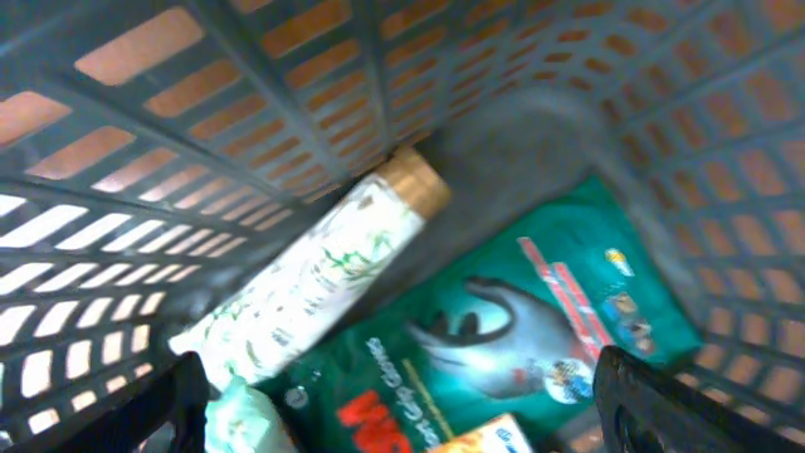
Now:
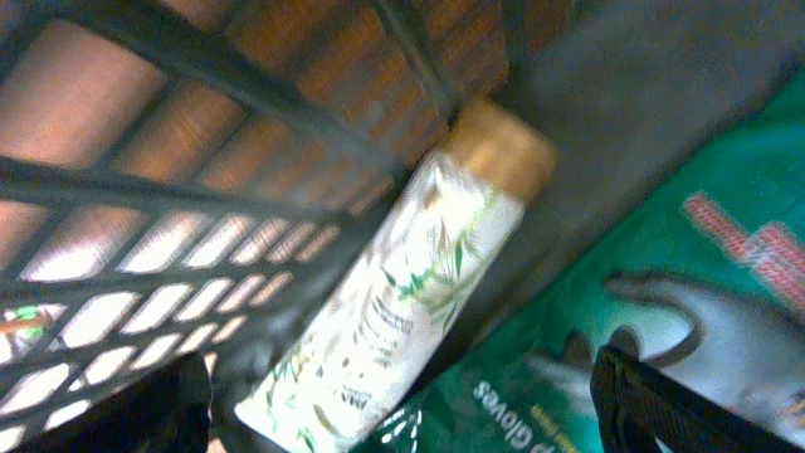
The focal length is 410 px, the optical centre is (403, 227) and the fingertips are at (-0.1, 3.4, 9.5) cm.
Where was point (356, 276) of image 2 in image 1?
[298, 248]
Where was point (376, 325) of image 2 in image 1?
[310, 284]
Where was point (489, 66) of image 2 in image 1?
[420, 129]
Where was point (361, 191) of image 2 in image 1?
[317, 189]
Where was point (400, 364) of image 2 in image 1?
[321, 315]
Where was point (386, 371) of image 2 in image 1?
[310, 319]
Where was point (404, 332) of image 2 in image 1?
[330, 292]
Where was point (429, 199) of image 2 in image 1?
[364, 203]
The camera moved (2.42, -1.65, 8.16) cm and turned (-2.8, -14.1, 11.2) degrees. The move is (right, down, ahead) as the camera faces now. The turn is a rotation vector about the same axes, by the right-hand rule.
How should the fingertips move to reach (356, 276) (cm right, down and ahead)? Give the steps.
In image 1: (298, 248)
Lens distortion: small
Corrected for the turn = (298, 248) rotated by (2.8, 14.1, -11.2) degrees = (405, 237)
Parallax in x = 405 - 356 = 49 px
Pixels from centre = 405 - 403 = 2 px
Depth = (focal length * move right - pixels from centre * move ahead) / parallax = (410 * 2.42 - 2 * 8.16) / 49 = (992.2 - 16.32) / 49 = 975.88 / 49 = 19.9 cm
Right of the camera = (x - centre x) * depth / focal length = (356 - 403) * 19.9 / 410 = -2.3 cm
Down from the camera = (y - centre y) * depth / focal length = (276 - 227) * 19.9 / 410 = 2.4 cm
Offset = (right, down, depth) - fingertips = (-2.3, 2.4, 19.9) - (-0.1, 3.4, 9.5) = (-2.2, -1.0, 10.4) cm
Between the fingers? no
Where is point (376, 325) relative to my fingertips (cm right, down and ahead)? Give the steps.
In image 1: (310, 284)
Lens distortion: small
Corrected for the turn = (310, 284) rotated by (2.8, 14.1, -11.2) degrees = (423, 269)
Parallax in y = 269 - 325 = -56 px
Pixels from centre = 269 - 227 = 42 px
Depth = (focal length * move down - pixels from centre * move ahead) / parallax = (410 * (-1.65) - 42 * 8.16) / (-56) = (-676.5 - 342.72) / (-56) = -1019.22 / (-56) = 18.2 cm
Right of the camera = (x - centre x) * depth / focal length = (376 - 403) * 18.2 / 410 = -1.2 cm
Down from the camera = (y - centre y) * depth / focal length = (325 - 227) * 18.2 / 410 = 4.4 cm
Offset = (right, down, depth) - fingertips = (-1.2, 4.4, 18.2) - (-0.1, 3.4, 9.5) = (-1.1, 1.0, 8.7) cm
Between the fingers? no
